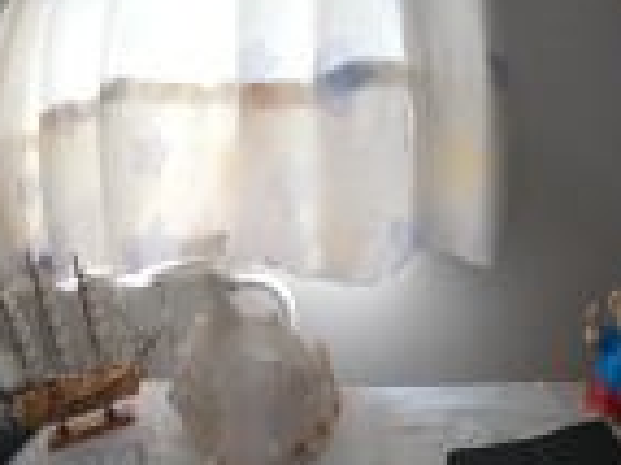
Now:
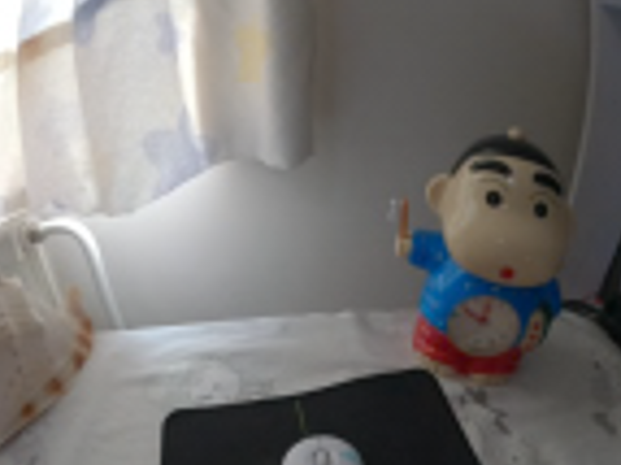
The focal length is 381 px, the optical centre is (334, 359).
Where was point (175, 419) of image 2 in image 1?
[456, 457]
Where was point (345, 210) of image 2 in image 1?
[504, 301]
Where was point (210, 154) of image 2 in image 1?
[414, 243]
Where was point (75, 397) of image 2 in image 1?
[345, 440]
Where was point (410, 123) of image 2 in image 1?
[556, 233]
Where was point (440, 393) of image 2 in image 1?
[614, 435]
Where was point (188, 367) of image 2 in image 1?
[446, 419]
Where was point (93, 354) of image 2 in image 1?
[344, 405]
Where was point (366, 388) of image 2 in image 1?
[573, 433]
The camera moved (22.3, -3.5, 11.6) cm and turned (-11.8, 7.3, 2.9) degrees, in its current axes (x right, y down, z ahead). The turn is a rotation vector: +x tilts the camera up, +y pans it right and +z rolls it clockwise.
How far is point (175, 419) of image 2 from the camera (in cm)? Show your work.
Match in image 1: (456, 457)
Lens distortion: too large to triangulate
Depth ≈ 30.7 cm
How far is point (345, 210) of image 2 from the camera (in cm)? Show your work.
Match in image 1: (504, 301)
Lens distortion: too large to triangulate
Depth ≈ 58.5 cm
